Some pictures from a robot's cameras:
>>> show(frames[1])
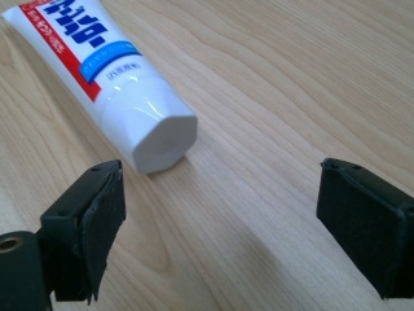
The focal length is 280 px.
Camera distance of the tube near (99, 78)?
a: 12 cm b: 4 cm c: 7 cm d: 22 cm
a
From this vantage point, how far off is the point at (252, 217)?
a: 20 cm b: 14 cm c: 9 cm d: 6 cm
b
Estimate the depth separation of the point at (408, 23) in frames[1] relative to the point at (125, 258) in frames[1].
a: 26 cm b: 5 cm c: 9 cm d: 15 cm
c
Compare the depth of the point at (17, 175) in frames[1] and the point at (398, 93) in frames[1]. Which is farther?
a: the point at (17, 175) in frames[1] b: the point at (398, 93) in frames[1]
b
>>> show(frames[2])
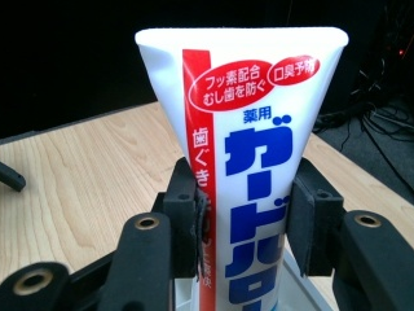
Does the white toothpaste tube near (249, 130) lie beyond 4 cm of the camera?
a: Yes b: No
a
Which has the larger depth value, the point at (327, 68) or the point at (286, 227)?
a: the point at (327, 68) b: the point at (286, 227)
b
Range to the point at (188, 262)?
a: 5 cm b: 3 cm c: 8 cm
c
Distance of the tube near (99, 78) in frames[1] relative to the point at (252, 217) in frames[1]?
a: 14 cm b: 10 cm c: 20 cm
b
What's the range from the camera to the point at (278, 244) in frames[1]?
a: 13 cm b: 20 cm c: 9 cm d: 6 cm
a
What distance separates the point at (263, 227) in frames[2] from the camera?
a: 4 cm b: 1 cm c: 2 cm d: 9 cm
d
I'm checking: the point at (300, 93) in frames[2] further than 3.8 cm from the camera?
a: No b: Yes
b
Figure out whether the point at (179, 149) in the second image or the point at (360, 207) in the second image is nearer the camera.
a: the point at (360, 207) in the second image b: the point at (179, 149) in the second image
a
